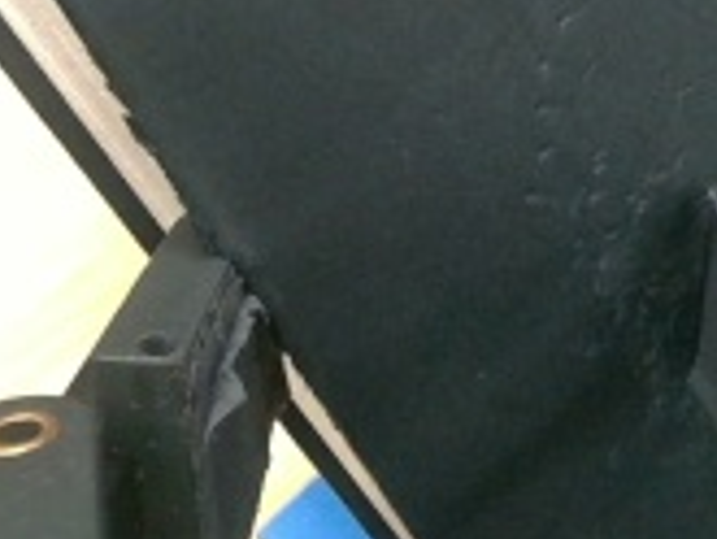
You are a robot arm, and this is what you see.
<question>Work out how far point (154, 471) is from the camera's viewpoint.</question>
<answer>7.1 cm</answer>
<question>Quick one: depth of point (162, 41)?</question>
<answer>8.6 cm</answer>
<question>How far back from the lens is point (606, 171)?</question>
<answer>10.5 cm</answer>
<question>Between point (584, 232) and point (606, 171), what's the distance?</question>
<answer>0.7 cm</answer>
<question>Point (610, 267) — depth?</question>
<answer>9.7 cm</answer>
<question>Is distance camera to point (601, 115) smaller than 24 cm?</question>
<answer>yep</answer>
